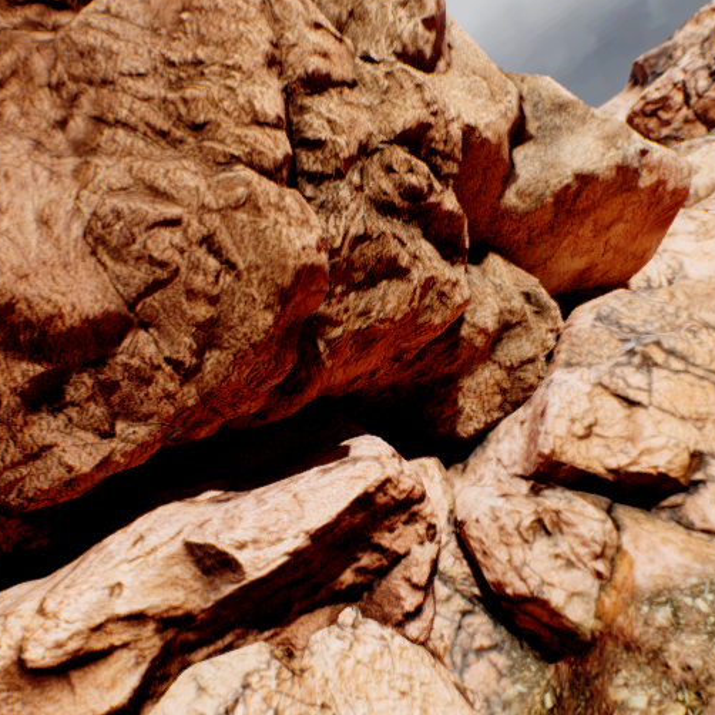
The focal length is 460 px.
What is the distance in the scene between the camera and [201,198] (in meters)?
7.76

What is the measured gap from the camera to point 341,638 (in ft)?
34.1

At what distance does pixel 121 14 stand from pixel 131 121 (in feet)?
6.87

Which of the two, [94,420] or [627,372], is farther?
[627,372]

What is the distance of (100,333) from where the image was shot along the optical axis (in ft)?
26.5

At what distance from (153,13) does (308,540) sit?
33.2 ft

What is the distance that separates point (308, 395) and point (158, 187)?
5.18 m

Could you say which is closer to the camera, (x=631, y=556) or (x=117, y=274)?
(x=117, y=274)

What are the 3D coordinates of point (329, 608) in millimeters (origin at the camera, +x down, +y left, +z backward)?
(6156, 654, -10692)

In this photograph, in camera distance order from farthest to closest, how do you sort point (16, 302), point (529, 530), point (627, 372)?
point (627, 372)
point (529, 530)
point (16, 302)

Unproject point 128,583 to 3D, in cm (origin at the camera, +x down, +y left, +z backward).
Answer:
(411, 411, -823)

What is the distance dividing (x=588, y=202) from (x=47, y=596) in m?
16.1

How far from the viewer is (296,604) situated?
33.2 feet

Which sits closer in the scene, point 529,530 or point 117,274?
point 117,274

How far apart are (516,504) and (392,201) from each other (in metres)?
7.92

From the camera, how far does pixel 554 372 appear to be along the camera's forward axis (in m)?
13.2

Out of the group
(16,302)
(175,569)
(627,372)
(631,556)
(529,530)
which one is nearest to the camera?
(16,302)

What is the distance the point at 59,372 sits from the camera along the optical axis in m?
8.22

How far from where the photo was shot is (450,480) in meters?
14.3

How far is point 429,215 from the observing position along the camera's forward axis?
34.9ft

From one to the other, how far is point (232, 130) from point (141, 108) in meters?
1.52

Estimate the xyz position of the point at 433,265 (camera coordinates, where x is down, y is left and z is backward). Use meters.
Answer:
(-2.12, -1.84, -10.89)

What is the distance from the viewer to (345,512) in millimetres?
9772
